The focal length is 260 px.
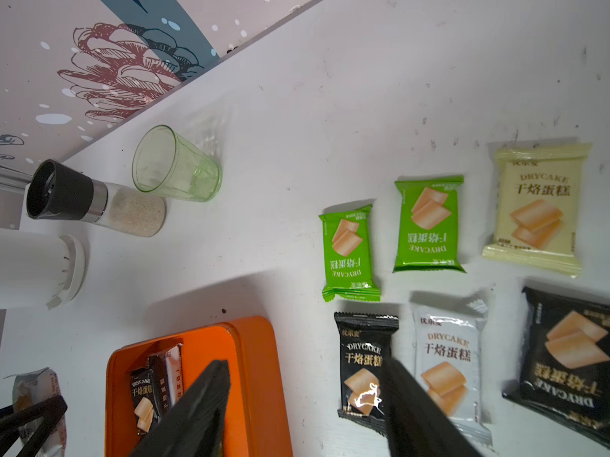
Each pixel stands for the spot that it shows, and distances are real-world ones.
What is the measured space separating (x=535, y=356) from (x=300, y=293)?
18.3 centimetres

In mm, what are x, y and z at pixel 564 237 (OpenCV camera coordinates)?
(177, 6, 178)

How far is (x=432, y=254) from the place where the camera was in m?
0.208

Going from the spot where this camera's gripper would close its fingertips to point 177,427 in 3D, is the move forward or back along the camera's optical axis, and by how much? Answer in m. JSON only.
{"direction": "back", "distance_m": 0.033}

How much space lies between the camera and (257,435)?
0.207 meters

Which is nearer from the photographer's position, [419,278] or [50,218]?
[419,278]

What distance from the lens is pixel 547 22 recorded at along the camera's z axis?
0.216 m

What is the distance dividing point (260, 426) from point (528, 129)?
1.032ft

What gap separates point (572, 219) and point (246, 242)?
283mm

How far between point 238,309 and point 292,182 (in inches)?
5.88

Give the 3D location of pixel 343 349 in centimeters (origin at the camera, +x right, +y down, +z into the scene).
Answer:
(3.3, 9.7, 22.3)

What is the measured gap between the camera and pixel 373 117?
0.266 meters

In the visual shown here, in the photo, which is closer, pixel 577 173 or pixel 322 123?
pixel 577 173

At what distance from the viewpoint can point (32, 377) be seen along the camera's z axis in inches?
8.31

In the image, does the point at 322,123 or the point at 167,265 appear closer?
the point at 322,123

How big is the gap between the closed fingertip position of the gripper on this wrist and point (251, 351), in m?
0.151

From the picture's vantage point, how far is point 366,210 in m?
0.242

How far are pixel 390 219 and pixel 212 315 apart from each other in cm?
22.7

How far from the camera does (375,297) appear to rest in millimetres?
227

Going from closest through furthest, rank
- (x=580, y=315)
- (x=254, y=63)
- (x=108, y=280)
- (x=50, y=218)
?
(x=580, y=315), (x=50, y=218), (x=254, y=63), (x=108, y=280)

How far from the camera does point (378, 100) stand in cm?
26.7

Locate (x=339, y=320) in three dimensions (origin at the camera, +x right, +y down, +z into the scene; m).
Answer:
(0.031, 0.077, 0.232)

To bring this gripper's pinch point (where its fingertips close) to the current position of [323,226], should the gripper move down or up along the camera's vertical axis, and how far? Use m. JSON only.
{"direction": "up", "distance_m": 0.052}

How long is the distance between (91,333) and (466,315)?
50.1 centimetres

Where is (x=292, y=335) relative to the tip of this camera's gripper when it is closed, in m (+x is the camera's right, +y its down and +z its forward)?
(-0.011, 0.051, 0.165)

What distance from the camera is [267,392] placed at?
0.763 feet

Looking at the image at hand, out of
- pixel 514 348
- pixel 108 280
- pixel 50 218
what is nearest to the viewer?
pixel 514 348
